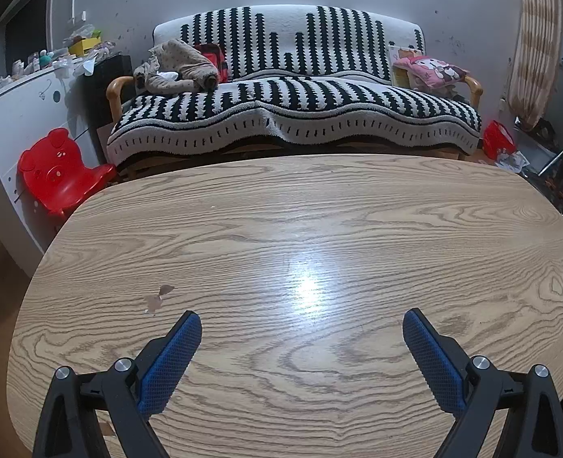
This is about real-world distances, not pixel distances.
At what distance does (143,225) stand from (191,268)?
0.13 metres

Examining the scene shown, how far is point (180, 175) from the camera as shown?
440 millimetres

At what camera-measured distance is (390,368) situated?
0.589 feet

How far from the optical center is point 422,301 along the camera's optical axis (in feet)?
0.75

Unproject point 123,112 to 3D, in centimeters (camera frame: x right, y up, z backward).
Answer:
(-66.6, 48.7, -80.5)

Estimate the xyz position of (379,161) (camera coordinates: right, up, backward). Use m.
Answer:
(0.192, 0.136, -0.455)

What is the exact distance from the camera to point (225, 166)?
17.72 inches

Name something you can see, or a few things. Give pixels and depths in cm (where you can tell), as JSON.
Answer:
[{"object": "black-and-white striped sofa", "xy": [295, 112], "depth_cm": 79.5}, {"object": "white cabinet", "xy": [22, 112]}, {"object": "oval wooden table", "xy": [339, 230], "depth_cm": 31.3}]

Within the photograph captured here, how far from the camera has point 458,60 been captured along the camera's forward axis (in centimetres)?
119.9

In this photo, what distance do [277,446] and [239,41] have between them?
147.6cm

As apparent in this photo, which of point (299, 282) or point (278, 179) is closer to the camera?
point (299, 282)

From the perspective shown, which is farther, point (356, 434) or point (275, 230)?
point (275, 230)

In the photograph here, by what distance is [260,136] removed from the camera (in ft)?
2.72

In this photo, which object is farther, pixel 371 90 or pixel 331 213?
pixel 371 90

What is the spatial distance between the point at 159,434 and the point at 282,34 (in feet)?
4.93

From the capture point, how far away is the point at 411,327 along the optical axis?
0.295 feet

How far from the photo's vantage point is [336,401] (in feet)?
0.54

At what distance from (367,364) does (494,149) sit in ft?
7.97
